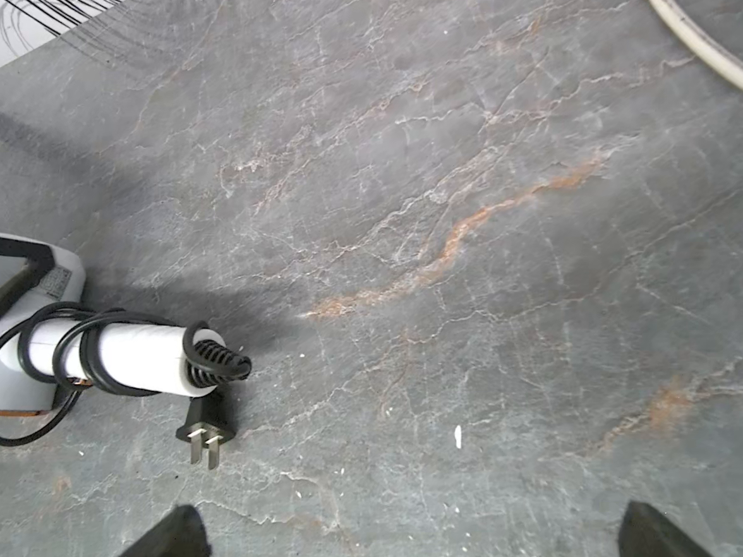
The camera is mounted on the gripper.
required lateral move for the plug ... left
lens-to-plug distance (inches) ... 9
